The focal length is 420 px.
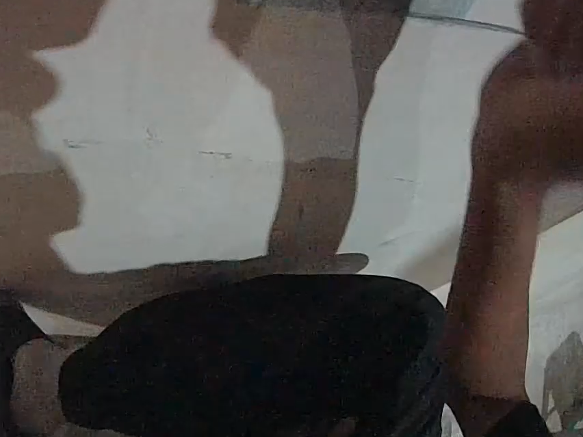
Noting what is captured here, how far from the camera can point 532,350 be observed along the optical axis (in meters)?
1.323

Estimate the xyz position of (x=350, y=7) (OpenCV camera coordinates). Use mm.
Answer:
(32, -105, 192)

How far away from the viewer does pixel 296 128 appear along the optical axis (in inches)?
10.83

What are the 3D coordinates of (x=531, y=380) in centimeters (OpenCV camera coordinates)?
(88.4, 59.7, 127.6)

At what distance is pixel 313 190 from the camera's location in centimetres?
35.4

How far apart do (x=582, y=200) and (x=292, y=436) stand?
0.480 meters

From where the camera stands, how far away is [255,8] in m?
0.186

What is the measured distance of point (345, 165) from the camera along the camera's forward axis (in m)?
0.326

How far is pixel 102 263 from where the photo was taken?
41.3cm

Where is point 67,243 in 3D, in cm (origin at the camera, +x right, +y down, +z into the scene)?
(-22.1, 2.8, 37.7)

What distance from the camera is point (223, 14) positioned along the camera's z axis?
7.31 inches

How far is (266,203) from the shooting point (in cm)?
36.0

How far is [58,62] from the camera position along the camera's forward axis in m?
0.190
